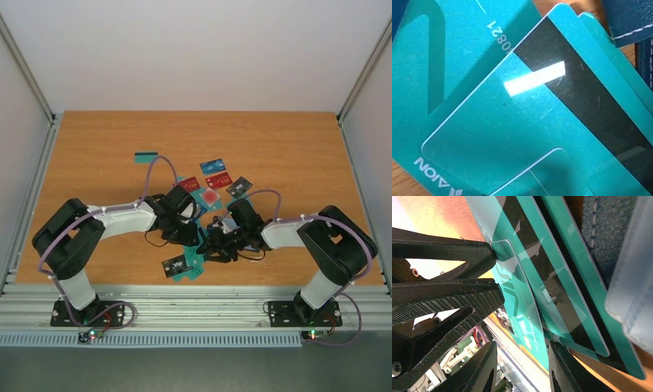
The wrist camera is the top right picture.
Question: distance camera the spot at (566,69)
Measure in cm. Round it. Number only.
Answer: 9

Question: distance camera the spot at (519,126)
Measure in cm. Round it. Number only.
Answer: 9

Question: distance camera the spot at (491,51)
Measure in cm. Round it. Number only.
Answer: 8

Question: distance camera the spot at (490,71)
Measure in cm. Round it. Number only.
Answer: 8

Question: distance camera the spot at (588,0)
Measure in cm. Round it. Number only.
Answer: 9

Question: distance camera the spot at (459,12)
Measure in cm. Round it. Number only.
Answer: 8

